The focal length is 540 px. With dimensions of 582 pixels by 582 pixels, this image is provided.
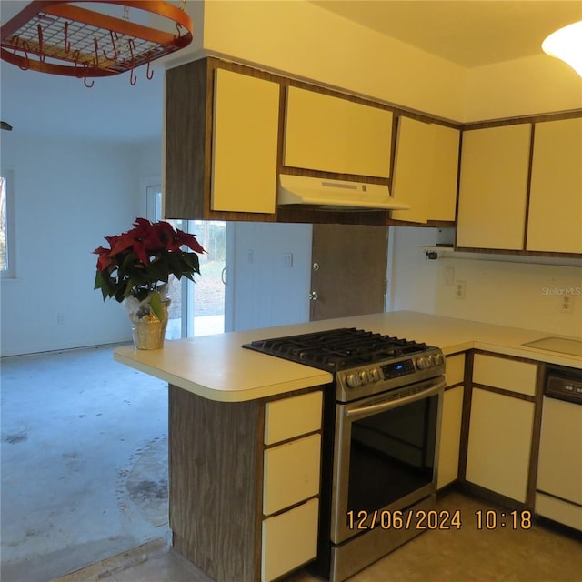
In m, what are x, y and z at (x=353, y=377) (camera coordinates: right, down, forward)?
(0.24, 0.33, 2.07)

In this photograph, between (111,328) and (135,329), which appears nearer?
(135,329)

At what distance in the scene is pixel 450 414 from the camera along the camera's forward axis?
277 centimetres

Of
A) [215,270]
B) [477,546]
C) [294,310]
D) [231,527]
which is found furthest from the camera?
[215,270]

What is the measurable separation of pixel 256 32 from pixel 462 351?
5.82 ft

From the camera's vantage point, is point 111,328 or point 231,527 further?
point 111,328

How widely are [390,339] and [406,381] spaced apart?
35 cm

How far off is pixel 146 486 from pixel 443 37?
288 centimetres

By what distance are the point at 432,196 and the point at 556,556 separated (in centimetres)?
189

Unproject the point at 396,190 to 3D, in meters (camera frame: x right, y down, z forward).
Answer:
(0.56, -0.54, 2.92)

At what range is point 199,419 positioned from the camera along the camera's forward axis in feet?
7.17

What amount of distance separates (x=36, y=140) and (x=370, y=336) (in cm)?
495

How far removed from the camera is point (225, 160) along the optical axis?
7.19 ft

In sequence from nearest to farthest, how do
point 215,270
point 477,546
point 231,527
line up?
point 231,527 → point 477,546 → point 215,270

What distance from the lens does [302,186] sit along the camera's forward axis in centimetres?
245

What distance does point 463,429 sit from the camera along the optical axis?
286cm

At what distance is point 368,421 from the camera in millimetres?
2191

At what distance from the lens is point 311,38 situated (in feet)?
7.88

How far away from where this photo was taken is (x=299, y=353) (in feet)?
7.36

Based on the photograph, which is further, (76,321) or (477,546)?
(76,321)

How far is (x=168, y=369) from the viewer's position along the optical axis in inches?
79.5

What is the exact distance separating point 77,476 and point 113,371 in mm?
2386

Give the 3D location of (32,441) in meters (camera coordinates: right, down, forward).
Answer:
(-1.77, 1.03, 3.72)
